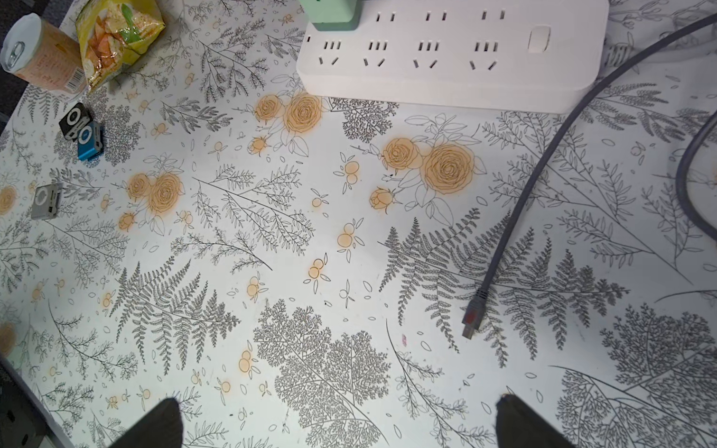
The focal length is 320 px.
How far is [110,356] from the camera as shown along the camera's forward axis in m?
0.304

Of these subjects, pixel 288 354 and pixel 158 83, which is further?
pixel 158 83

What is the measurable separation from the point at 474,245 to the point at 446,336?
0.066 m

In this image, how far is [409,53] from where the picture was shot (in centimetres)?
26.2

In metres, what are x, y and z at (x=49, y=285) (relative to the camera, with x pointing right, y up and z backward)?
(-0.366, -0.068, -0.347)

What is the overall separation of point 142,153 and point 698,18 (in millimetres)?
505

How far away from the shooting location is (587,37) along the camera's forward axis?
229 mm

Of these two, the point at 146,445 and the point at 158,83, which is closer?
the point at 146,445

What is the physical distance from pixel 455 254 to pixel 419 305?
0.045 m

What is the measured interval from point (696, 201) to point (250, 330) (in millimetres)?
329

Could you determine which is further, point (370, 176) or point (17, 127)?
point (17, 127)

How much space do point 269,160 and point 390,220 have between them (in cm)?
13.3

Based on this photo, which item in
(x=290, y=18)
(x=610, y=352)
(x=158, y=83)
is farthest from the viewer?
(x=158, y=83)

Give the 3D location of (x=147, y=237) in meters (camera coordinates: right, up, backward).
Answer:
(-0.228, -0.013, -0.326)

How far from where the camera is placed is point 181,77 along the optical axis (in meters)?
0.366

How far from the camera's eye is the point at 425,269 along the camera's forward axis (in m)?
0.249

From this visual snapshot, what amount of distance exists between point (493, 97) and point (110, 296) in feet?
1.333

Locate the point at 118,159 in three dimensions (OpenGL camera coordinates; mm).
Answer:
(-289, 72, -364)

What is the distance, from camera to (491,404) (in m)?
0.218

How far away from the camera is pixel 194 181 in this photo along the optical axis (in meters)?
0.327

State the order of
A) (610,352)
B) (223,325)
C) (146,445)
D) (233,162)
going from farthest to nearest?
(233,162) → (223,325) → (610,352) → (146,445)

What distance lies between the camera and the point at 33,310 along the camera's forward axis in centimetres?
34.5

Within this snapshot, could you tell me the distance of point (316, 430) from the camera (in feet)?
0.789
